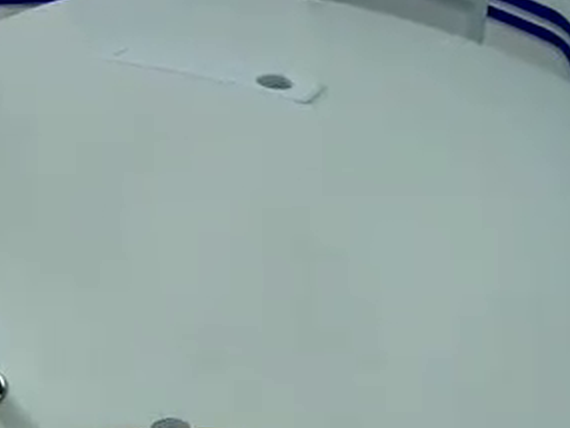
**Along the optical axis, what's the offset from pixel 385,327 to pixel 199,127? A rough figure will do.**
By about 14 centimeters.

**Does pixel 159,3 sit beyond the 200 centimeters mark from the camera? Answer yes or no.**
No.

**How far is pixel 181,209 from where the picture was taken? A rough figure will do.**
Depth: 26 centimeters.

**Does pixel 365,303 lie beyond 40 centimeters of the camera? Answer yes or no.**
No.

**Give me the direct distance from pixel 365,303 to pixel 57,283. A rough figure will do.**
Estimated: 16 centimeters.

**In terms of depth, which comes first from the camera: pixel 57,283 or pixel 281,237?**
Pixel 57,283 is nearer the lens.

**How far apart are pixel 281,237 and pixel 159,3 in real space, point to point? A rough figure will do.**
Best guess: 73 centimeters.

